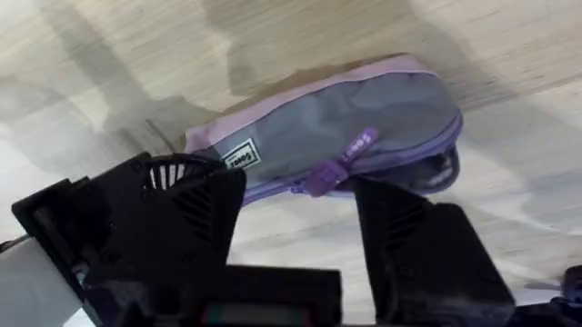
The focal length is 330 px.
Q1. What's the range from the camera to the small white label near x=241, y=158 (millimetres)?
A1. around 253 mm

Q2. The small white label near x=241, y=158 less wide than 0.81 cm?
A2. no

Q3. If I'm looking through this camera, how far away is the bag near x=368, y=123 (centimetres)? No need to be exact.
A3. around 21 cm

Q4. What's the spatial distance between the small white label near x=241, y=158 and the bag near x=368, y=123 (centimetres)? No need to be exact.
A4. around 10 cm

